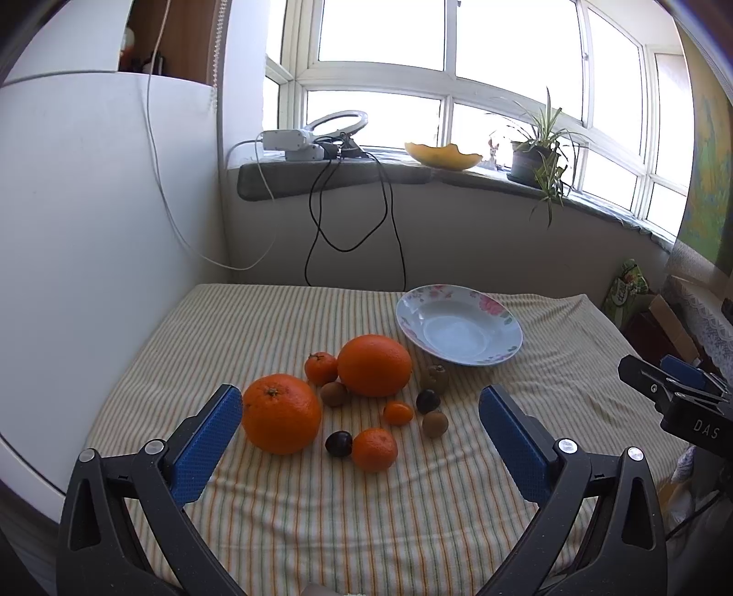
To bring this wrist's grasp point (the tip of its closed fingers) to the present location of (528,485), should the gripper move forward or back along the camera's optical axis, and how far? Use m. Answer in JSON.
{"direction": "back", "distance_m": 0.071}

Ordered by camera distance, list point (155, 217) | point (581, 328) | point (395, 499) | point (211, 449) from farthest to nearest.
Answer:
point (581, 328)
point (155, 217)
point (395, 499)
point (211, 449)

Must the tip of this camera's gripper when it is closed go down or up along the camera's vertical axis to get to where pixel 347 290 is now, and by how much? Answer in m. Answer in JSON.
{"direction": "up", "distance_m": 0.059}

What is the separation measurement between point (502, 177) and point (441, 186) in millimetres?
228

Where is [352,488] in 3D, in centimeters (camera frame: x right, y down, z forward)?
(-0.7, 15.2, 19.8)

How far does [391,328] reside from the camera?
0.388m

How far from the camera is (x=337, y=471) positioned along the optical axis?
212 millimetres

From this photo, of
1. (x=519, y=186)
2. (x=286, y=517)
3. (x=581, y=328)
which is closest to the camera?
(x=286, y=517)

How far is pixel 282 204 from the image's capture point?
1.851 feet

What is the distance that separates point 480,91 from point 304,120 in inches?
33.85

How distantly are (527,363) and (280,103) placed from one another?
130.4 cm

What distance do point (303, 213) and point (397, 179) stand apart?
214 mm

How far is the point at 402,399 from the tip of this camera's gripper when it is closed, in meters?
0.176

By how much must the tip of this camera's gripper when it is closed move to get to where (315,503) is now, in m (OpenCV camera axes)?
(-0.036, 0.125, 0.054)

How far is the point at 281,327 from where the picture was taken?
379mm

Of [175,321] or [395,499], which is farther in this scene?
[175,321]

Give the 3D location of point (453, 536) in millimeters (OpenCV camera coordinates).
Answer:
(73, 183, 157)

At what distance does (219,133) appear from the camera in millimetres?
476

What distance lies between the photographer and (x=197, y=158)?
0.424 metres

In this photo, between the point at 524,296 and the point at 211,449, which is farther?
the point at 524,296

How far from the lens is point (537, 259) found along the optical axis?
2.111ft

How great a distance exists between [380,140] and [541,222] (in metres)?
0.899

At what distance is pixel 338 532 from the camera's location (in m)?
0.163

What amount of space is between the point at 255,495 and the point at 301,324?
24.3 centimetres

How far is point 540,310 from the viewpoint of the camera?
0.438 meters

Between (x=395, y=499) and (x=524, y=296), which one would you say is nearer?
(x=395, y=499)

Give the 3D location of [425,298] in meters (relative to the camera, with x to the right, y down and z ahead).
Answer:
(0.097, -0.009, 0.416)
